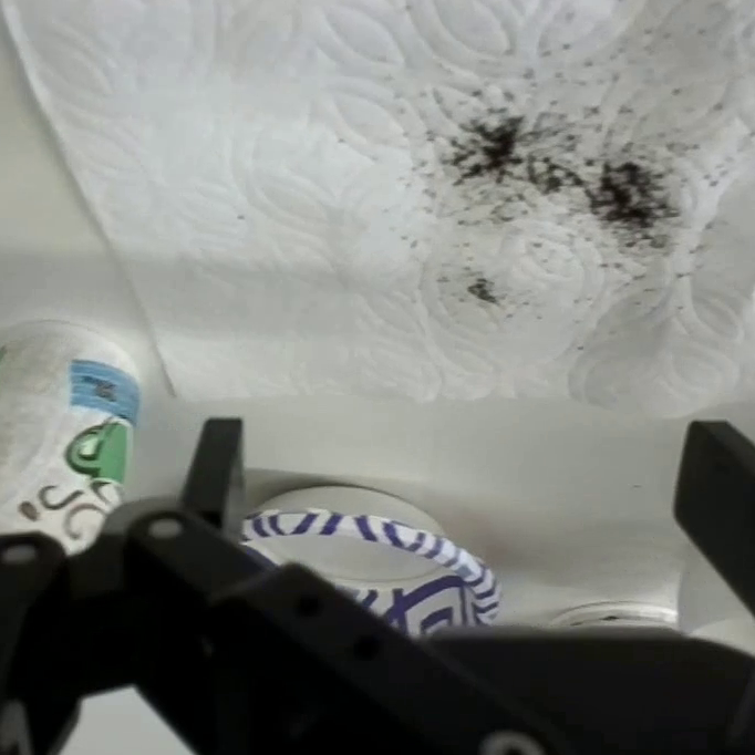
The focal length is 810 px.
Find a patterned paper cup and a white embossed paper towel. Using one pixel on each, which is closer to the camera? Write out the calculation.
Patterned paper cup: pixel (347, 530), depth ≈ 34.0 cm
White embossed paper towel: pixel (617, 189), depth ≈ 23.5 cm
Comparison: 23.5 < 34.0
Closer to the camera: white embossed paper towel
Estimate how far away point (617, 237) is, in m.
0.25
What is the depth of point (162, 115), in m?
0.23
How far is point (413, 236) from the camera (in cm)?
25.8
